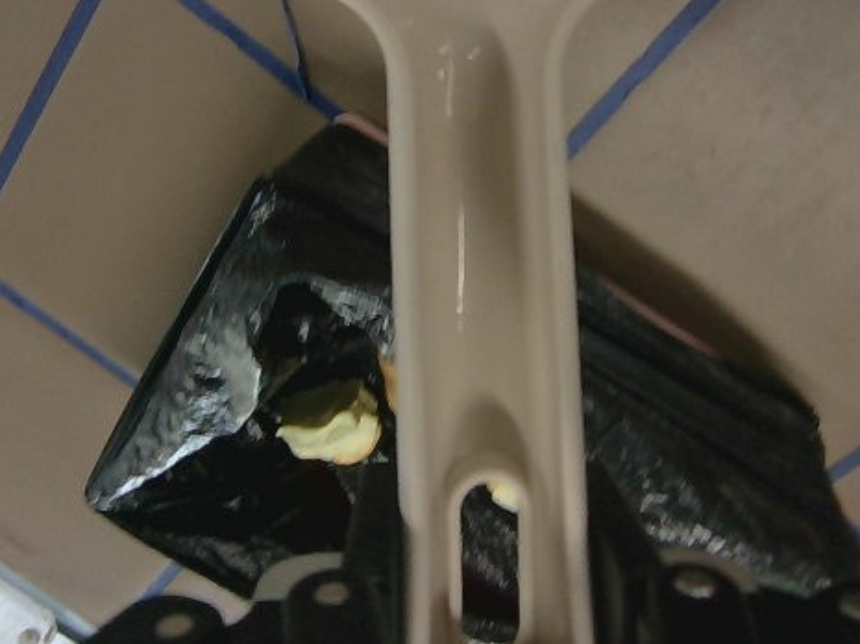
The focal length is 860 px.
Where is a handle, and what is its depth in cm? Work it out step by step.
Location: (483, 291)
Endpoints: (396, 330), (573, 322)
Size in pixels = √((573 − 396)² + (330 − 322)²) = 177 px
Physical size ≈ 3.0 cm
Depth = focal length × physical size ÷ size in pixels = 860 × 3.0 ÷ 177 = 14.6 cm
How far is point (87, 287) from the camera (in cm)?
49.0
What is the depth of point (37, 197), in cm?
47.3
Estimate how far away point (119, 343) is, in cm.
50.0
